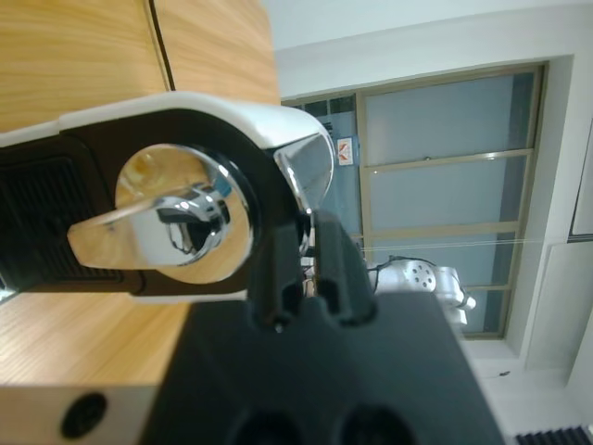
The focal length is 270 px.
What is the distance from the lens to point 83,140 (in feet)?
0.406

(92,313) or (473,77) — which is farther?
(473,77)

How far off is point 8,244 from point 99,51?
21.8 centimetres

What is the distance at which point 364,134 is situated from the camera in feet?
7.336

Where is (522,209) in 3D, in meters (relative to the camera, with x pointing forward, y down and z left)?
(2.225, -0.246, -1.784)

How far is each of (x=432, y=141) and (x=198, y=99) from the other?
242.6 centimetres

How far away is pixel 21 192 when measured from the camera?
0.141 m

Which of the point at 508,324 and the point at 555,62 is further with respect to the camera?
the point at 508,324

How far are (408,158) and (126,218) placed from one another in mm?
2426

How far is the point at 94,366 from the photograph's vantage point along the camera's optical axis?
24.5cm

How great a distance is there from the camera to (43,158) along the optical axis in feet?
0.434

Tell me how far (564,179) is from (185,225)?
258.1cm

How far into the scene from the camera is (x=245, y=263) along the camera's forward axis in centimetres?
12.5

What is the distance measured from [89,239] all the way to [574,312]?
10.359ft

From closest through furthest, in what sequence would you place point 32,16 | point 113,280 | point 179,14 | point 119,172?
point 119,172, point 113,280, point 32,16, point 179,14

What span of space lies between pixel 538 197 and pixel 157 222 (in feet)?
8.895

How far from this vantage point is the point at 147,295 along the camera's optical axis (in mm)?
158

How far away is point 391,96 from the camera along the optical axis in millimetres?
2101

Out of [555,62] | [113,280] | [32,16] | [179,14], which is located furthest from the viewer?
[555,62]

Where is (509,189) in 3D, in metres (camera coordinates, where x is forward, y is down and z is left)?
(2.198, -0.407, -1.655)

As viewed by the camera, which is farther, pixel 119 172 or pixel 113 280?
pixel 113 280

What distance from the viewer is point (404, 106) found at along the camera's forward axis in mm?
2111

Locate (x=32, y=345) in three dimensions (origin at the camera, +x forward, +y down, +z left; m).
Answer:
(0.197, 0.077, 0.199)
